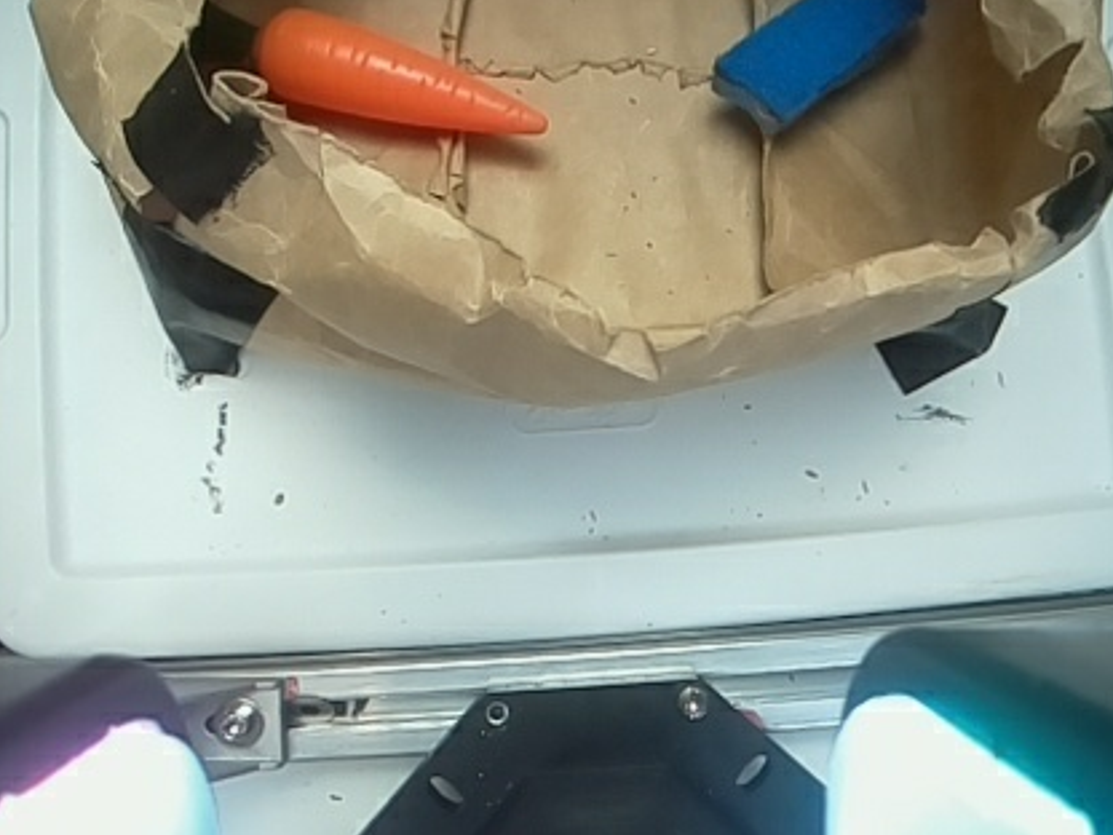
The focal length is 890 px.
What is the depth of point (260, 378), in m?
0.30
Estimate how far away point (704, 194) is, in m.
0.30
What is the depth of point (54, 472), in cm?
29.8
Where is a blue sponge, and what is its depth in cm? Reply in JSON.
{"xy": [838, 30], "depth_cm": 27.6}
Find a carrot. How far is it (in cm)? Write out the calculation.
Pixel: (322, 62)
Opposite edges: (391, 122), (410, 49)
Apparent size = sqrt((410 - 391)^2 + (122 - 49)^2) = 75 px
Physical size ≈ 2.4 cm
Distance from the camera = focal length * physical size / apparent size = 890 * 2.4 / 75 = 28.5 cm
